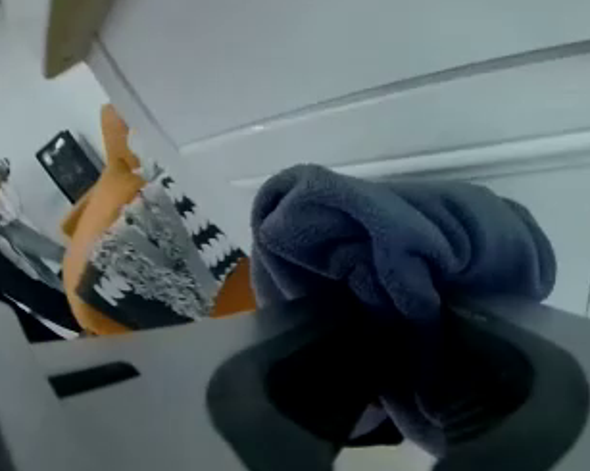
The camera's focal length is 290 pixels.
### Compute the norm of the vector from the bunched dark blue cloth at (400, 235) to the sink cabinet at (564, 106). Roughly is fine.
6 cm.

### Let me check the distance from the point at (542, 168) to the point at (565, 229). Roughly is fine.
4 cm.

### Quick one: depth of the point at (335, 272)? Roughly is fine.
10 cm.

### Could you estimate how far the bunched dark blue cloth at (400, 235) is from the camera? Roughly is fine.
8 cm.

